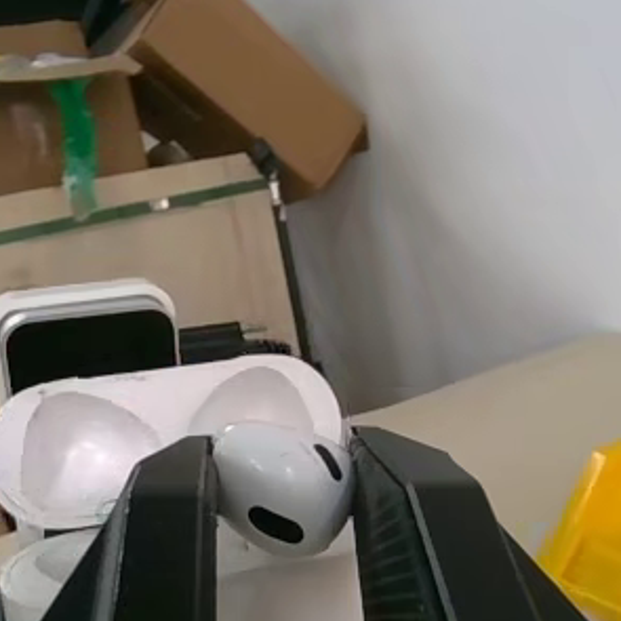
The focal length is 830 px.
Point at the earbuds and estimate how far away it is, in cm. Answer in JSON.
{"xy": [278, 491], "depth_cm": 9.4}
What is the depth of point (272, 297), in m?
1.119
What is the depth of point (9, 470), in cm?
11.8
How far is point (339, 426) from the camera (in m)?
0.118
